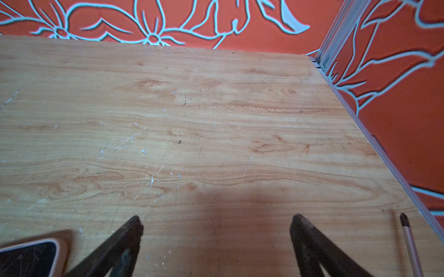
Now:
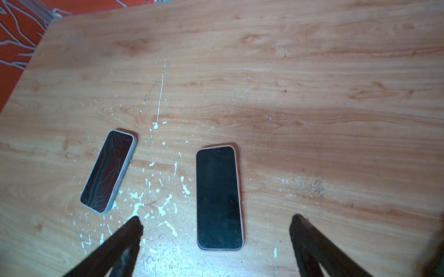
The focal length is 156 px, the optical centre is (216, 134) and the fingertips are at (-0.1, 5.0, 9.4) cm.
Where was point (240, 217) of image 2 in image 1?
out of view
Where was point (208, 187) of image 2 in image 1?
out of view
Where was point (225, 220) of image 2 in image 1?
out of view
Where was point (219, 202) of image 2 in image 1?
out of view
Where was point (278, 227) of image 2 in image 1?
out of view
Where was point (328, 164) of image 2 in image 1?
[231, 258]
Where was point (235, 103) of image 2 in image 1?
[103, 157]
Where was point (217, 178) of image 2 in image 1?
out of view
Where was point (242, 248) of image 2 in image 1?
out of view
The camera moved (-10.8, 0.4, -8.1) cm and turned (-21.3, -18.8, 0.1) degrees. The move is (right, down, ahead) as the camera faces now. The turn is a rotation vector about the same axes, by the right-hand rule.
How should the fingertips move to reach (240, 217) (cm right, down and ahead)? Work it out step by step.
Match in image 1: out of view, so can't triangulate
Depth ≈ 23.6 cm
Right of the camera ≈ 3.6 cm
Down from the camera ≈ 11.9 cm
Offset = (right, down, depth) − fingertips = (3.6, 11.9, 23.6) − (-0.1, 5.0, 9.4) = (3.7, 6.9, 14.2) cm
Is that point where the fingertips would close? no
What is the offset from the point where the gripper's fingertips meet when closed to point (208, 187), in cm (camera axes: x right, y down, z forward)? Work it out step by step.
Match in image 1: out of view, so can't triangulate
Depth ≈ 26.2 cm
Right of the camera ≈ -1.5 cm
Down from the camera ≈ 8.4 cm
Offset = (right, down, depth) − fingertips = (-1.5, 8.4, 26.2) − (-0.1, 5.0, 9.4) = (-1.4, 3.4, 16.8) cm
Is that point where the fingertips would close? no
